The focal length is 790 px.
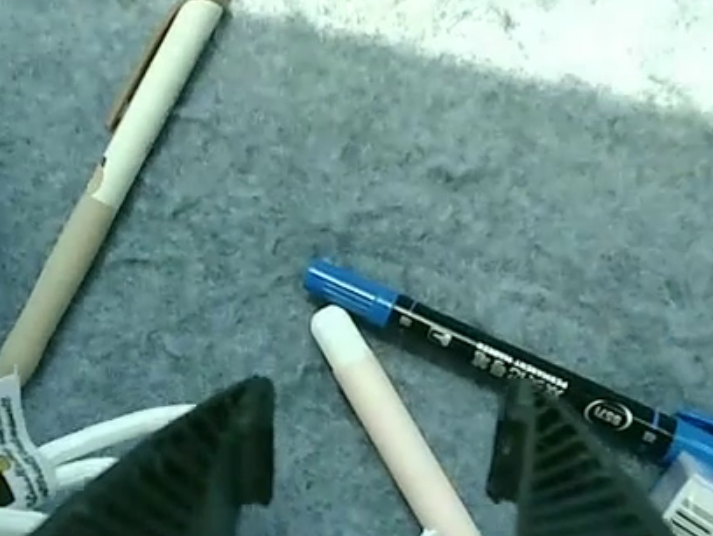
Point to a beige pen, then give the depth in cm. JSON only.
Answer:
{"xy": [107, 165], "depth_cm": 21.9}

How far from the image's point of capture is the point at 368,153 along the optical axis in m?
0.22

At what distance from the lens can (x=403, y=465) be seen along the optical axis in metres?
0.20

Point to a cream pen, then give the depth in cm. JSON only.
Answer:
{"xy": [389, 445], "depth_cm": 20.3}

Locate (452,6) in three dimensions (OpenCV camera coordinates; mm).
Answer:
(27, -73, 219)

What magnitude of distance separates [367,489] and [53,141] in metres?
0.14

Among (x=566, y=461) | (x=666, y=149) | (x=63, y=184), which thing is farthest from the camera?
(x=63, y=184)

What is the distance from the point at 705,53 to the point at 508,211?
2.55 inches

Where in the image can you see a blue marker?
[554, 389]

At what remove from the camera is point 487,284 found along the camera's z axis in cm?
21.2

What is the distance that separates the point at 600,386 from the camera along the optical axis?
0.656 ft

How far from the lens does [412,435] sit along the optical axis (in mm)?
203

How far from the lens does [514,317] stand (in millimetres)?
211

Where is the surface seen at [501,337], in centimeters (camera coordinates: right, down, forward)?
(3.8, 1.8, 21.0)

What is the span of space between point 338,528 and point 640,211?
11.5 centimetres

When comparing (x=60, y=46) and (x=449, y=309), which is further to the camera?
(x=60, y=46)

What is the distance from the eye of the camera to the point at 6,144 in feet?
0.77

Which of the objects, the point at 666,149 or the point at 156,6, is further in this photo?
the point at 156,6

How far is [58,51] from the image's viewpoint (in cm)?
23.4

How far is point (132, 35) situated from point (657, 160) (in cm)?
15.2
